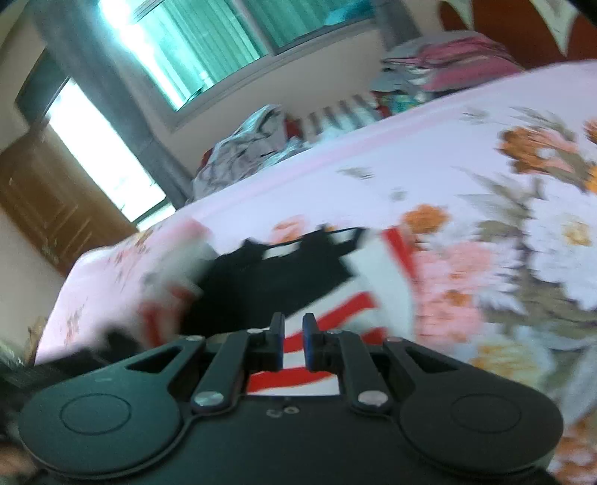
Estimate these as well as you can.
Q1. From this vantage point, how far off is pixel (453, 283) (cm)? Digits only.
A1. 20.8

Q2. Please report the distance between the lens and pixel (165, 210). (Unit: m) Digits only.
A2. 2.990

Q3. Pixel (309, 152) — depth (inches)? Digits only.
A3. 19.7

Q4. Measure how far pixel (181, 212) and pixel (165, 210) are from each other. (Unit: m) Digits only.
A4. 2.701

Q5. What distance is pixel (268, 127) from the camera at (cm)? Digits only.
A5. 135.9

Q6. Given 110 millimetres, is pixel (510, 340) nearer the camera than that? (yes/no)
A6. No.

